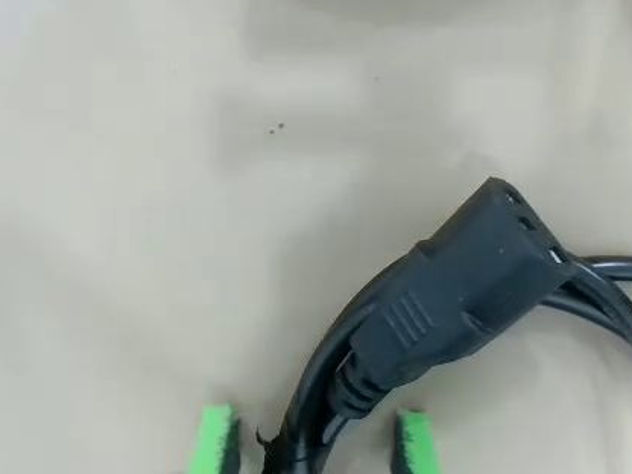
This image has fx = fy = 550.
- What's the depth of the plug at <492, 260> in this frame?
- 9.5 centimetres
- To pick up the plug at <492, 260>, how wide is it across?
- 2.2 centimetres
